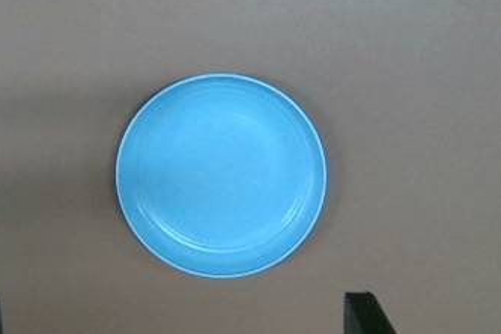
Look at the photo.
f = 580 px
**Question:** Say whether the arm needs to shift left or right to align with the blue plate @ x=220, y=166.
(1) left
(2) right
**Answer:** (2)

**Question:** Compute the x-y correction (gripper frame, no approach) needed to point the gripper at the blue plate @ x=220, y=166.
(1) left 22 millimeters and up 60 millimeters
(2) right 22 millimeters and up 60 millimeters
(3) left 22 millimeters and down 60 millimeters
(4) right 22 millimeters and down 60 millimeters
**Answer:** (4)

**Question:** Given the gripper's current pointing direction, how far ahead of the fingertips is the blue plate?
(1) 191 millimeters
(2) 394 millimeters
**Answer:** (2)

